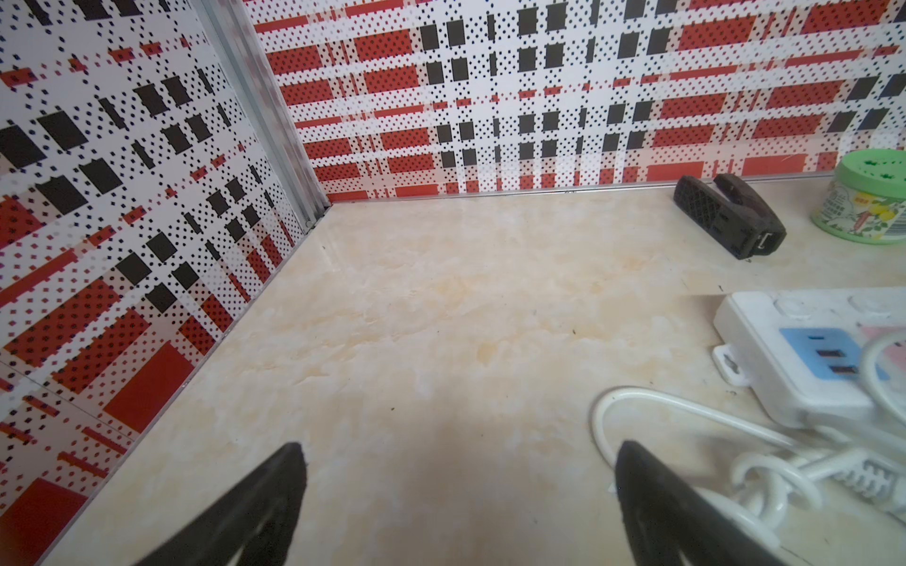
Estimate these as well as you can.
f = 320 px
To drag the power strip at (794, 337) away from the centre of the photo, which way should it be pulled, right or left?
Right.
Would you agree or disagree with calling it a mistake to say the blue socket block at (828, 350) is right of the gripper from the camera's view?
Disagree.
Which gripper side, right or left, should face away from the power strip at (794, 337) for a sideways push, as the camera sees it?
Left.
